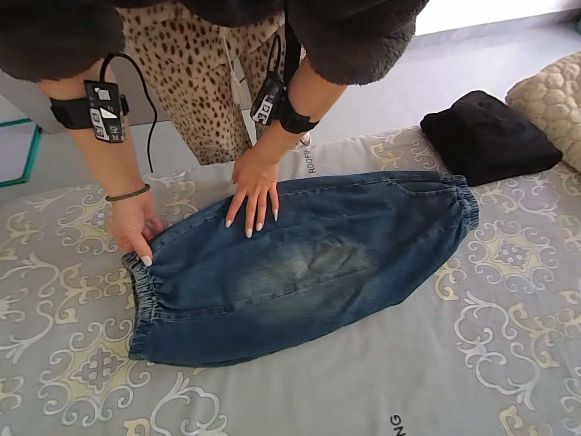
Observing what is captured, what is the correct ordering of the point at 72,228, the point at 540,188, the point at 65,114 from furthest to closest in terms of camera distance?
the point at 540,188 > the point at 72,228 > the point at 65,114

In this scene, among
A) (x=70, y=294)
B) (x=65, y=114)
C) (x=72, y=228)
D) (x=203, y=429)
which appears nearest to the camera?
(x=65, y=114)

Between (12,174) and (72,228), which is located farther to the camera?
(12,174)

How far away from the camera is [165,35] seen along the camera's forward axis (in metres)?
0.423

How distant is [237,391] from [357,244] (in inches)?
13.06

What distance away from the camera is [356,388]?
40.6 cm

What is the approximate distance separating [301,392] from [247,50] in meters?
0.634

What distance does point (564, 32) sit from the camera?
1.562 meters

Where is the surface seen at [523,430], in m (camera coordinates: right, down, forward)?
(0.366, 0.333, 0.384)

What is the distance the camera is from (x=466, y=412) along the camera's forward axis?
389 millimetres

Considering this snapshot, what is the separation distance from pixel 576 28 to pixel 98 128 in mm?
2614

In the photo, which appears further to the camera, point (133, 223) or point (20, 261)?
point (20, 261)

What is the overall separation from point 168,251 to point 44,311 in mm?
225

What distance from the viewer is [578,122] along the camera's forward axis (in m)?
0.565

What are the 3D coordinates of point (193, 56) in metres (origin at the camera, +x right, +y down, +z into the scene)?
(-0.179, -0.298, 0.452)

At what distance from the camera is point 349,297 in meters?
0.428

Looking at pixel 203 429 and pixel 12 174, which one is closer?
pixel 203 429

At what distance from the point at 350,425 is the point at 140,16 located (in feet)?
2.397

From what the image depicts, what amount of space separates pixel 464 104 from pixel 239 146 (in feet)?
1.815

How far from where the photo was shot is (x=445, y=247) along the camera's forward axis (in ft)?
1.506

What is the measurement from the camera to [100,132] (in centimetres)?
31.1

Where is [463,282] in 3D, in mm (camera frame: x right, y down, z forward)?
(342, 127, 483)

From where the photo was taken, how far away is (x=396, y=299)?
0.426 metres
